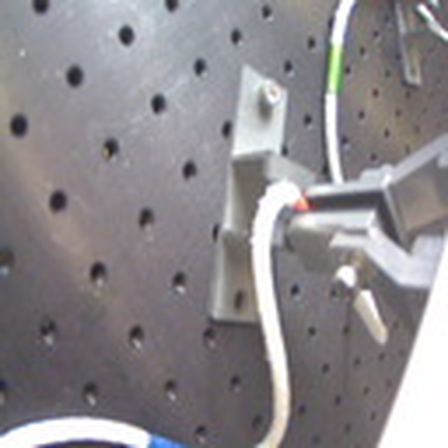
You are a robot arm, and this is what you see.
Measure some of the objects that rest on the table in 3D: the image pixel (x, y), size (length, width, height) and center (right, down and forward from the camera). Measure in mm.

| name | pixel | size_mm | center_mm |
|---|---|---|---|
| gray metal bracket | [253, 162] | [84, 28, 27] | [18, -8, 154] |

